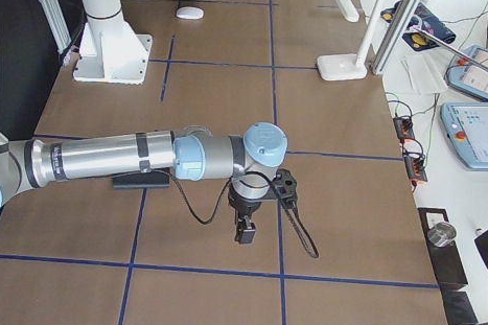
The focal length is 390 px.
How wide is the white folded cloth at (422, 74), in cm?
15.9
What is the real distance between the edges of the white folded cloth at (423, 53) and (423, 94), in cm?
21.7
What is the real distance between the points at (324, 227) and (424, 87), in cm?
85.8
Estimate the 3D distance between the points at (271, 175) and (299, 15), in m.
1.188
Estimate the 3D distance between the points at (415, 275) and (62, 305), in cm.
90.8
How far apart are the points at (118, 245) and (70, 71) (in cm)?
73.4
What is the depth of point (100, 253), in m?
1.042
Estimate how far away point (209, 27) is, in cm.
160.8
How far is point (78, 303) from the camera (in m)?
0.968
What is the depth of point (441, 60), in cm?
164.5
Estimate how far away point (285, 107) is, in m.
1.349
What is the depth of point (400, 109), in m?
1.461
